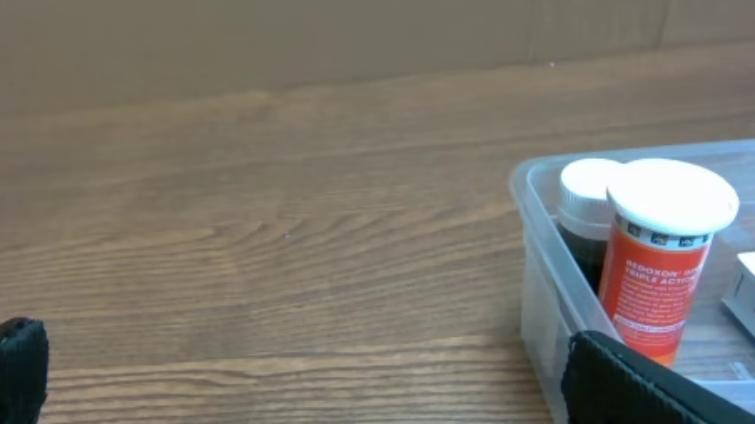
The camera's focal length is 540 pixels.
(1) Check whether the orange-labelled bottle at <668, 254> sits less than 7 in away from the jaw tips.
Solution: Yes.
